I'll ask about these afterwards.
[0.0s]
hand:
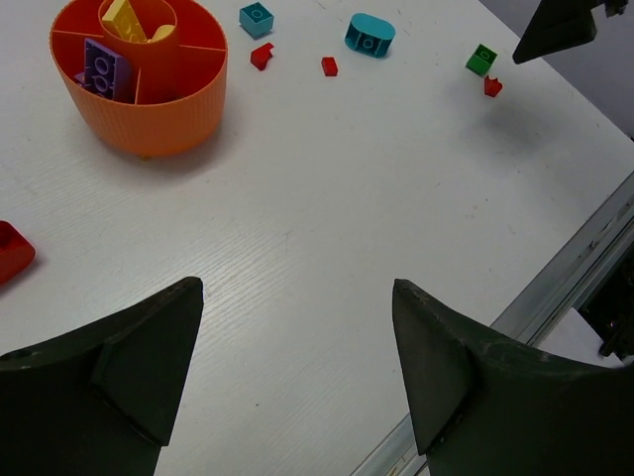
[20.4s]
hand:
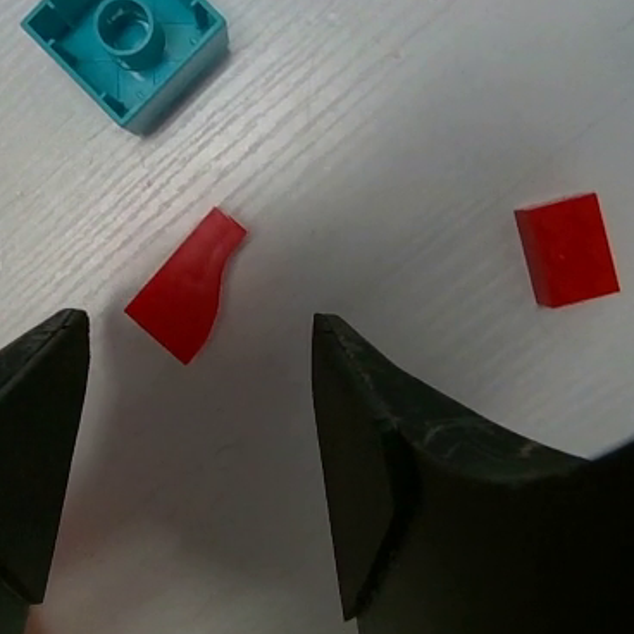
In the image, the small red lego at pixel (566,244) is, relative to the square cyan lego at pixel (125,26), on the right.
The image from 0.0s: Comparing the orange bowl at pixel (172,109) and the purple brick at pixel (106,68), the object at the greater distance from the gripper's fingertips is the purple brick.
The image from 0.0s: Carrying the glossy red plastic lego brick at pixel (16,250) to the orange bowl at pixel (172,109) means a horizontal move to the right in the frame.
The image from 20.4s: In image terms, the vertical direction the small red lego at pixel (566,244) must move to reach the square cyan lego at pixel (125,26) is up.
